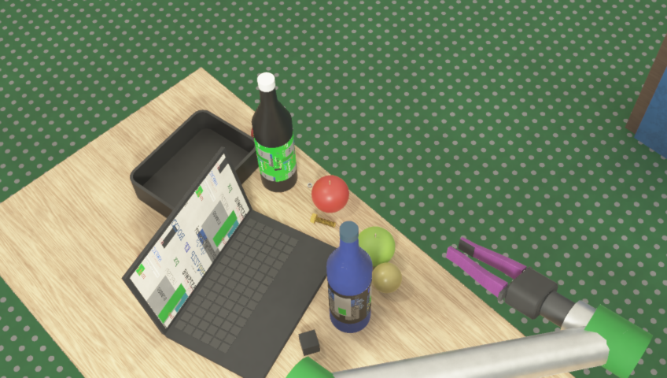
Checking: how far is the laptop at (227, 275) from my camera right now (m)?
~1.52 m
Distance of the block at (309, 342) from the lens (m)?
~1.42 m
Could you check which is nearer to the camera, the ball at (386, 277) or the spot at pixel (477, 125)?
the ball at (386, 277)
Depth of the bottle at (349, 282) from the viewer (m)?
~1.30 m
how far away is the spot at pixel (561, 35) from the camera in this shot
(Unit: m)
~2.78 m
